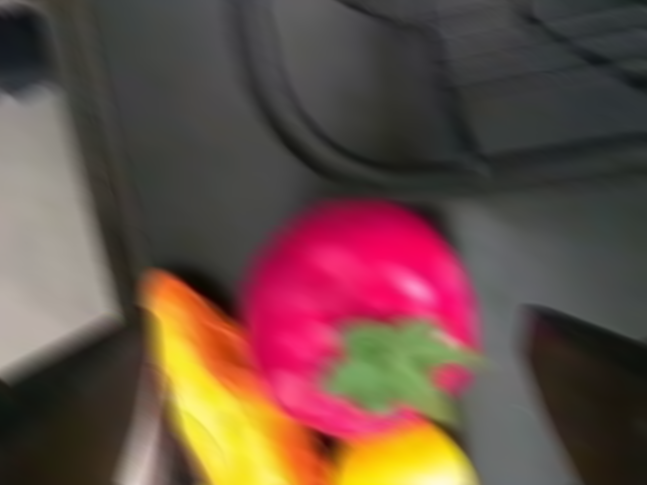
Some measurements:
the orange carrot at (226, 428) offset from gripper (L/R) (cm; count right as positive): -4
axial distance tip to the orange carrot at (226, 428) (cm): 7
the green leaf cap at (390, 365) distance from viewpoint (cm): 15
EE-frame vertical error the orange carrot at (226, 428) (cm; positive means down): +8
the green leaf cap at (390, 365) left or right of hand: right
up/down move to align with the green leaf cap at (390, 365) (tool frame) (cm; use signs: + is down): +3
